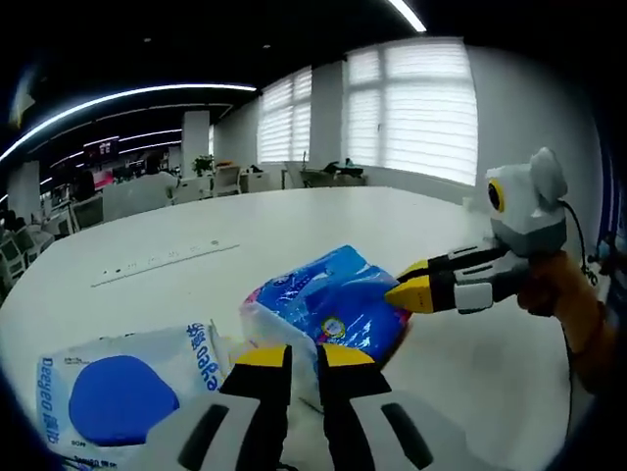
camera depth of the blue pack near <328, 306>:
148 mm
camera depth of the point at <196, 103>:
3876 mm
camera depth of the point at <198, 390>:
99 mm
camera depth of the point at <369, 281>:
169 mm
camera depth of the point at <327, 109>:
2575 mm
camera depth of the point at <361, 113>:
2176 mm
